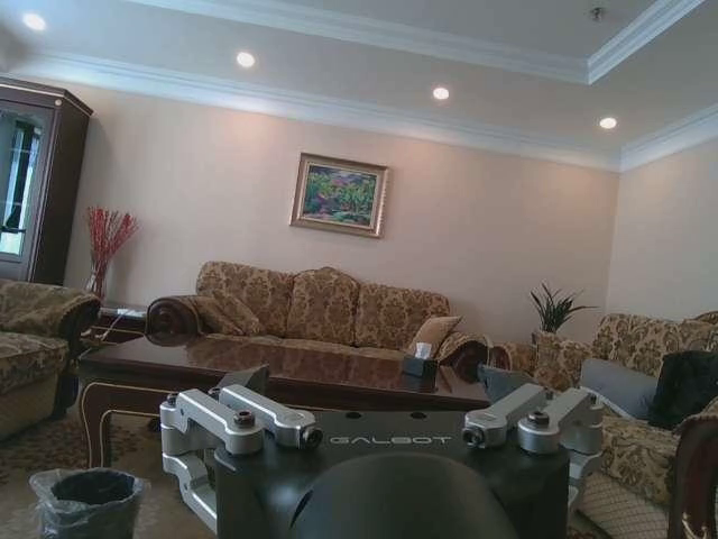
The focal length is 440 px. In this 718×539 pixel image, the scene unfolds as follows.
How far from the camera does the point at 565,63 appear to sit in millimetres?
2980

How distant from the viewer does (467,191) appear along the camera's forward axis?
390.7cm

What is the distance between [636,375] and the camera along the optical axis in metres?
2.126

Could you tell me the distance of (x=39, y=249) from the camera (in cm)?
320.7

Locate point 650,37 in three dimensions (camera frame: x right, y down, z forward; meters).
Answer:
(1.685, -1.330, 2.473)

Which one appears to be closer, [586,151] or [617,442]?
[617,442]

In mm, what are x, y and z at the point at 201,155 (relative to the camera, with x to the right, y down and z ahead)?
(-1288, -984, 3704)

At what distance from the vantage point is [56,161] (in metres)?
3.254

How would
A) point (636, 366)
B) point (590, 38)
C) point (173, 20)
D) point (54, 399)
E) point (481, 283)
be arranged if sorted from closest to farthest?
point (54, 399) → point (636, 366) → point (590, 38) → point (173, 20) → point (481, 283)

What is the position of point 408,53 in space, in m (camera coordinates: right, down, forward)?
(0.372, -1.471, 2.942)

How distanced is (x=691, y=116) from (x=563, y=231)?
4.072 ft

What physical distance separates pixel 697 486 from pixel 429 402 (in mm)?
864

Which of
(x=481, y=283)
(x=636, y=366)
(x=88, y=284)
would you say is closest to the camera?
(x=636, y=366)

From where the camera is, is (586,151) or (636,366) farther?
(586,151)

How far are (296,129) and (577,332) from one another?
3.062m

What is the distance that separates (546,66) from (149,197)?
3194 millimetres

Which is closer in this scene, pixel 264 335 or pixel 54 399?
pixel 54 399

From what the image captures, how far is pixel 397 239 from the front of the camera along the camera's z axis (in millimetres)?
3837

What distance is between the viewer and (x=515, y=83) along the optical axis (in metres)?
3.149

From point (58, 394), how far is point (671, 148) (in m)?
4.539

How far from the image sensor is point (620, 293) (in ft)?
12.472

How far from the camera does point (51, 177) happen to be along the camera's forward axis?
3.222 metres

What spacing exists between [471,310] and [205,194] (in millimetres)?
2487
